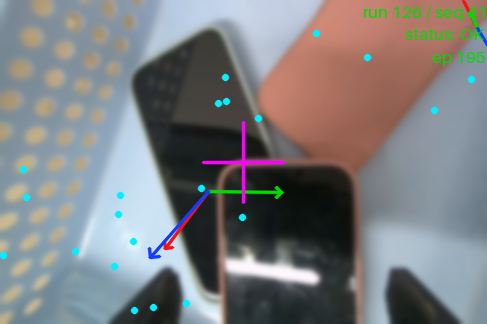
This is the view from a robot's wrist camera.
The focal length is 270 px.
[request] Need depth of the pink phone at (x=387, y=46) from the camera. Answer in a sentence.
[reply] Measured from the camera, the pink phone at (x=387, y=46) is 153 mm away.
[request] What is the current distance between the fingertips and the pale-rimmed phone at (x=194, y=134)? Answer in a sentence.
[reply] Measured from the fingertips, the pale-rimmed phone at (x=194, y=134) is 107 mm away.
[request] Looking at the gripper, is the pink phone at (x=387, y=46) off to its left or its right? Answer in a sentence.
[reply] The side of the gripper that the pink phone at (x=387, y=46) is on is the right.
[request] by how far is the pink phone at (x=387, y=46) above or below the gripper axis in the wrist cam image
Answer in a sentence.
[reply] In gripper coordinates, the vertical delta from the gripper's pointing axis to the pink phone at (x=387, y=46) is 59 mm up.
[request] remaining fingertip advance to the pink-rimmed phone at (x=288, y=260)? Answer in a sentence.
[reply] In the pointing direction, the distance still to close between the jaws and the pink-rimmed phone at (x=288, y=260) is 40 mm.
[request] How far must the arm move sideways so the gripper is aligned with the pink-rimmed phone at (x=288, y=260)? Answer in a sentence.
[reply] Relative to the jaws, the side-to-side position of the pink-rimmed phone at (x=288, y=260) is 2 mm to the right.
